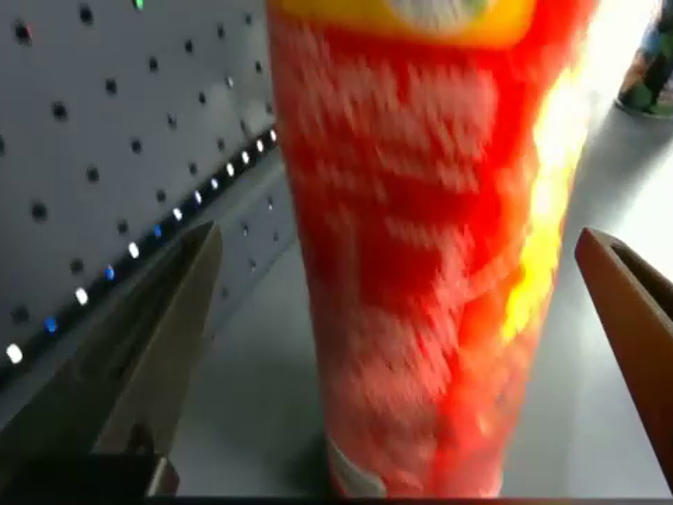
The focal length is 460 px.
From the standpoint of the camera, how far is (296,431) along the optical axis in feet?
0.675

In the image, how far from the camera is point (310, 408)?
21.4 cm

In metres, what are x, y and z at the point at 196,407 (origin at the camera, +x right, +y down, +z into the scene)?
(-0.065, 0.073, 0.221)

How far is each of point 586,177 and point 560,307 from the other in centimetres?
15.2

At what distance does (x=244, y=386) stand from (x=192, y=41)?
15.9 centimetres

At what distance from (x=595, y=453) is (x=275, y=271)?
18.9 centimetres

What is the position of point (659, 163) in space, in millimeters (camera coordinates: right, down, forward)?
(256, -71, 350)

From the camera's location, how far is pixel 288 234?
0.283 meters

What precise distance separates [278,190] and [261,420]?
0.126m

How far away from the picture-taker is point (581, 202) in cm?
32.0

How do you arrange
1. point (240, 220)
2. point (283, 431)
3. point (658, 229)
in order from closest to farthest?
point (283, 431) < point (240, 220) < point (658, 229)

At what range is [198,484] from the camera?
0.190 m

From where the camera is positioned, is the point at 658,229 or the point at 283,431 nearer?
the point at 283,431

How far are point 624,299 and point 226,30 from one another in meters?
0.201

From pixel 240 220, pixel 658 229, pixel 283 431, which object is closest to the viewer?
pixel 283 431

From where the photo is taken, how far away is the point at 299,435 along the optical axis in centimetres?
20.4

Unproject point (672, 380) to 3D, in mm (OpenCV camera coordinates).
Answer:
(67, 26, 87)

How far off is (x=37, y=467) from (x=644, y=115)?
494mm

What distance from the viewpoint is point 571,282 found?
10.16 inches

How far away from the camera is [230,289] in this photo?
0.243m

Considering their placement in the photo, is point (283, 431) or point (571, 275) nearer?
point (283, 431)

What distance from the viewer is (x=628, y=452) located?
0.584 ft

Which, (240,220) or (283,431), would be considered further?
(240,220)
